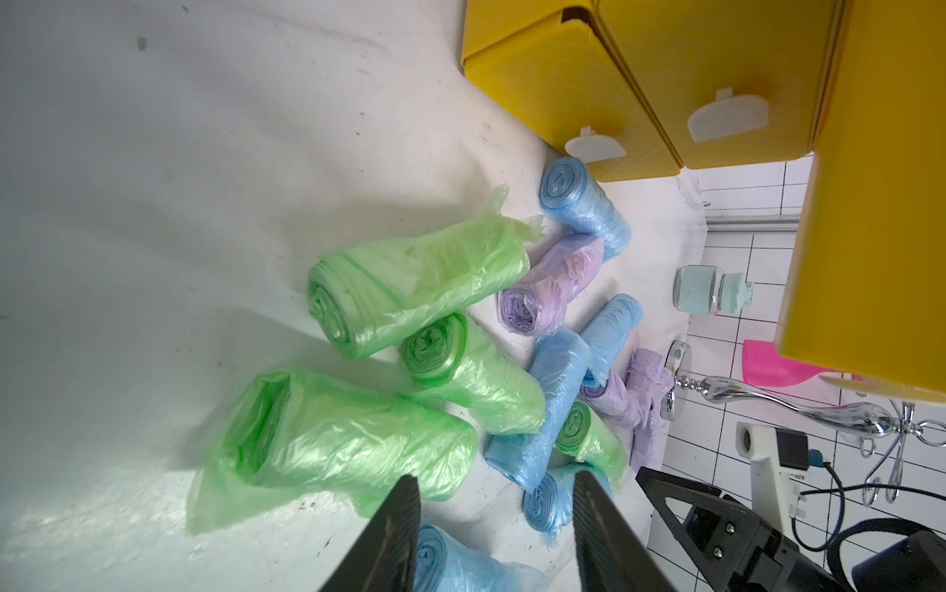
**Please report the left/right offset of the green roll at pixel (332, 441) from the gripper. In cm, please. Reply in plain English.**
5.5 cm to the left, approximately.

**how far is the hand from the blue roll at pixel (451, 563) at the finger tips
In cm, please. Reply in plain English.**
11.3 cm away.

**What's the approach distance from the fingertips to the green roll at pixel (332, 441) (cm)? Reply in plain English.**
Looks like 2.0 cm.

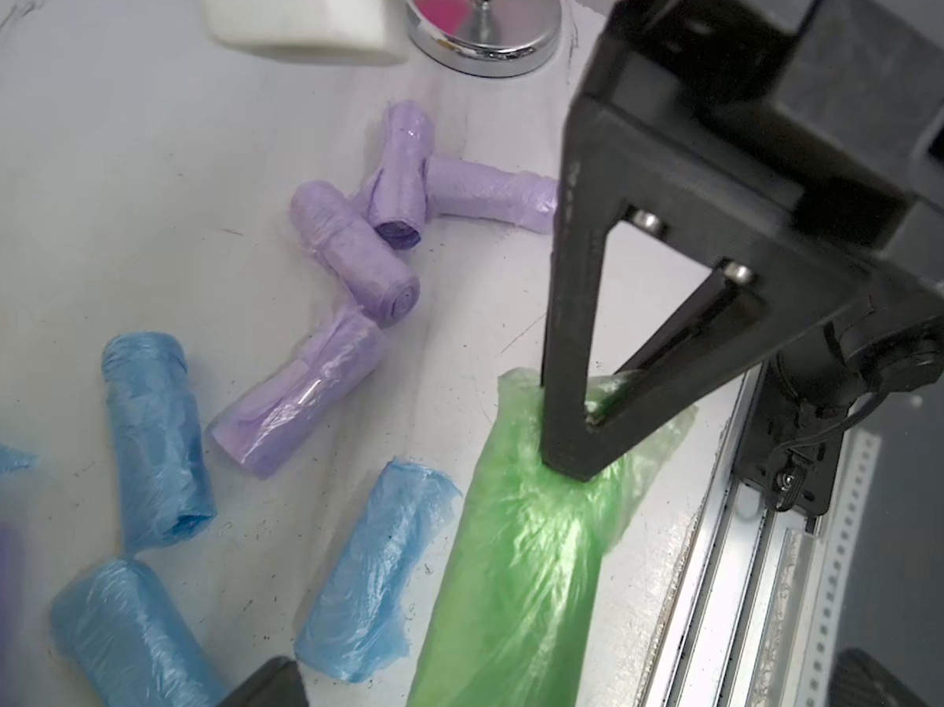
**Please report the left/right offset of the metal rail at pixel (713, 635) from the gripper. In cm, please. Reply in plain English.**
10.0 cm to the right, approximately.

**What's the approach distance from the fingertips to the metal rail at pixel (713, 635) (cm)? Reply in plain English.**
Looks like 16.1 cm.

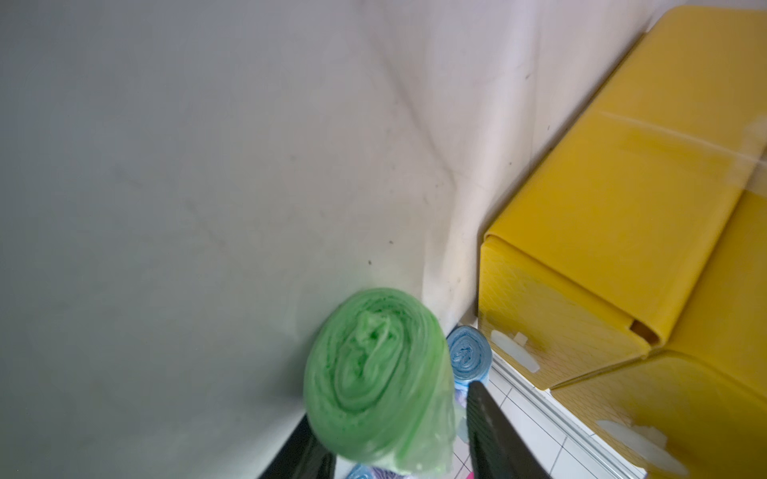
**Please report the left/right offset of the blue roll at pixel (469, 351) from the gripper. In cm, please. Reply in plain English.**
5.3 cm to the right, approximately.

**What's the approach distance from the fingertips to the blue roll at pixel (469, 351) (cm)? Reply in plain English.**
Looks like 7.5 cm.

